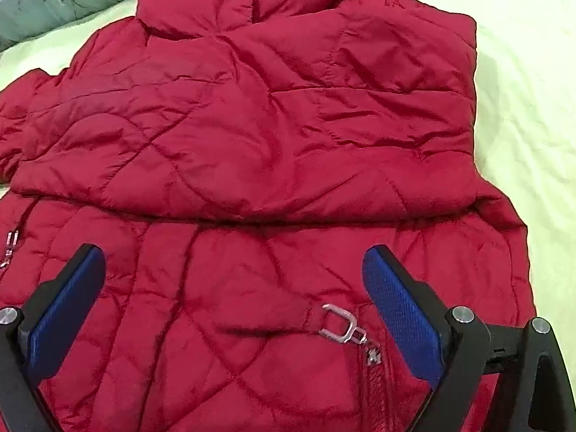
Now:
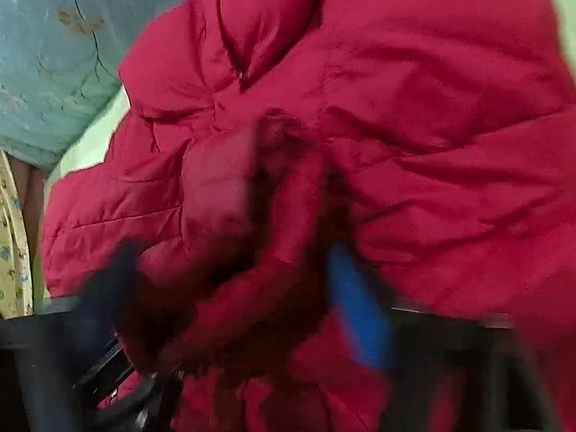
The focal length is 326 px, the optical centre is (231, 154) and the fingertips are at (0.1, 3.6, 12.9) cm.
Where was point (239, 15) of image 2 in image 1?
out of view
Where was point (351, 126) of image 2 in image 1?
[349, 63]
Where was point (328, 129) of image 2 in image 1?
[335, 60]
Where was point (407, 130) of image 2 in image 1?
[379, 76]
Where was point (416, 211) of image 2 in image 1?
[372, 118]
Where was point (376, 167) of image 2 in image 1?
[354, 90]
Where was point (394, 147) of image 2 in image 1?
[367, 83]
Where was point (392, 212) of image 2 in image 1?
[358, 115]
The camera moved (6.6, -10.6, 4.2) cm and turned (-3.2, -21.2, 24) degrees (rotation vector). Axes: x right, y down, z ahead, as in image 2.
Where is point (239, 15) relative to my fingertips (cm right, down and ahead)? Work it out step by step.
Match in image 1: out of view, so can't triangulate
Depth ≈ 23.1 cm
Right of the camera ≈ 0.6 cm
Down from the camera ≈ -10.5 cm
From the fingertips = (right, down, depth) - fingertips = (0.6, -10.5, 23.1) - (0.1, 3.6, 12.9) = (0.5, -14.1, 10.2) cm
Between the fingers? no
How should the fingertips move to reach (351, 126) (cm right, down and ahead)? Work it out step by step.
Match in image 1: (349, 63)
Lens distortion: too large to triangulate
Depth ≈ 12.6 cm
Right of the camera ≈ 4.9 cm
Down from the camera ≈ -1.1 cm
From the fingertips = (right, down, depth) - fingertips = (4.9, -1.1, 12.6) - (0.1, 3.6, 12.9) = (4.8, -4.7, -0.3) cm
Between the fingers? no
